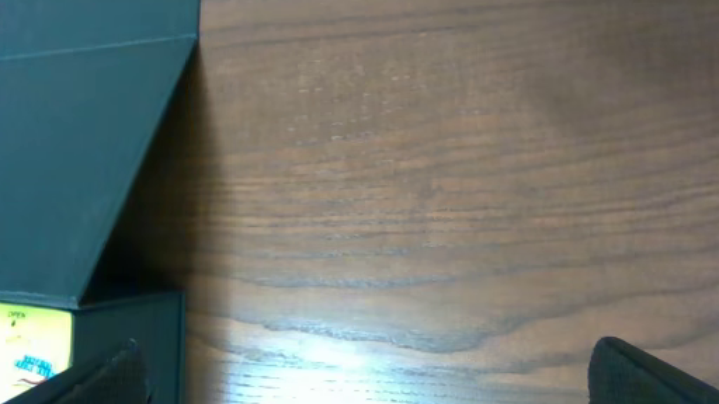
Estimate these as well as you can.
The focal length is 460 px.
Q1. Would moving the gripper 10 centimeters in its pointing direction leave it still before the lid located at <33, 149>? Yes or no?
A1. yes

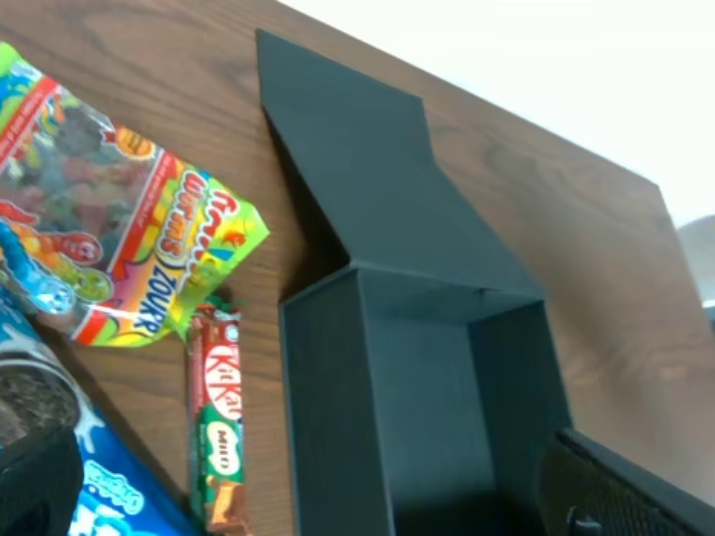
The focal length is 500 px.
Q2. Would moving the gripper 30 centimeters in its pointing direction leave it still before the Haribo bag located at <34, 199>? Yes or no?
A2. no

